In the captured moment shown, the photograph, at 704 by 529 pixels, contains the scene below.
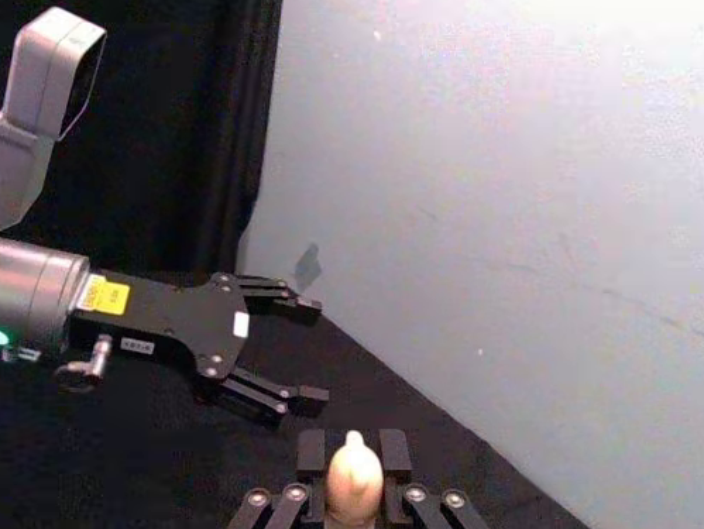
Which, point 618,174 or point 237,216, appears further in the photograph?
point 237,216

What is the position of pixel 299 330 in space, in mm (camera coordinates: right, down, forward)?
(-66, 83, 692)

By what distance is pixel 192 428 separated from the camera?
439 millimetres

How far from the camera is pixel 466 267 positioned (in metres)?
0.563

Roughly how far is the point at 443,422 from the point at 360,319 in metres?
0.197

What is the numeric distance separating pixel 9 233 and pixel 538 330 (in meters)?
0.755

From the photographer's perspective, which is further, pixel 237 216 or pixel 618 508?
pixel 237 216

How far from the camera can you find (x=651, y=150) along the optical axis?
0.419 metres

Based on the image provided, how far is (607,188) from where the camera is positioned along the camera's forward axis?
0.446 metres

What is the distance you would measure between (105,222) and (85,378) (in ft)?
2.195

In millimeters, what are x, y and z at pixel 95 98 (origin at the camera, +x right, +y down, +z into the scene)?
(-388, -252, 821)

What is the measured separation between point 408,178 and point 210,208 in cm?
41.1

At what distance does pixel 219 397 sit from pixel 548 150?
0.353 m

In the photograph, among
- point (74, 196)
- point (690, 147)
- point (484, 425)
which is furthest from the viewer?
point (74, 196)

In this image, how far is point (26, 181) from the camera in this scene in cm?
24.5

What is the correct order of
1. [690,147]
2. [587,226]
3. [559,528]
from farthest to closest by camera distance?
[587,226] > [559,528] > [690,147]

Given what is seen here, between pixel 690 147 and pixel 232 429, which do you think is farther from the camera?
pixel 232 429

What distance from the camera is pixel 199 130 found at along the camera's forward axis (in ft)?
3.020

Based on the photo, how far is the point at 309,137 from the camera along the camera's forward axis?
2.684ft

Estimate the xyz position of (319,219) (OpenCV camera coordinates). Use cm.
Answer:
(-4.7, -6.4, 78.6)

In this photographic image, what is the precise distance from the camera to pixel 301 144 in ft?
2.745

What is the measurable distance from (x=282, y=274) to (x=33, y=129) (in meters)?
0.650

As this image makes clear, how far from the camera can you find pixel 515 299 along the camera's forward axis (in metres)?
0.514
